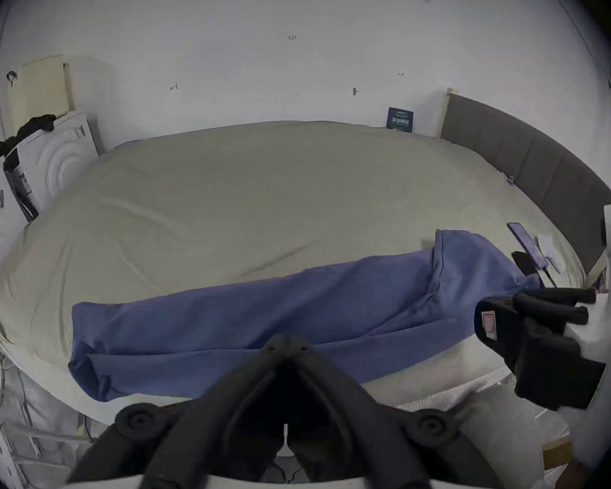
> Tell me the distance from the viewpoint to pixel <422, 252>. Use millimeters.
around 280 mm
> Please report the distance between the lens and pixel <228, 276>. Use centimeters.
around 26.0 cm
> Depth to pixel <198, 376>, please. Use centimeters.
around 14.6 cm
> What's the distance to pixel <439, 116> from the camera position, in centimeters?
around 100.5 cm
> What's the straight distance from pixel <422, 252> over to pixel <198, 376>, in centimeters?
around 31.4 cm
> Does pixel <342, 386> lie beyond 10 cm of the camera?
no
